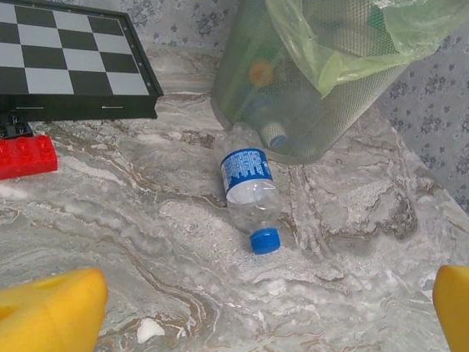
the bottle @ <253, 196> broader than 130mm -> No
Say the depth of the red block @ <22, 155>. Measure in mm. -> Estimated at 296mm.
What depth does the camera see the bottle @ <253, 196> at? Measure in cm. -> 34.9cm or so.
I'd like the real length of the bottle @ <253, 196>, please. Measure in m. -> 0.149m, roughly.
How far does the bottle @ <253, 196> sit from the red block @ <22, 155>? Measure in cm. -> ~22.0cm
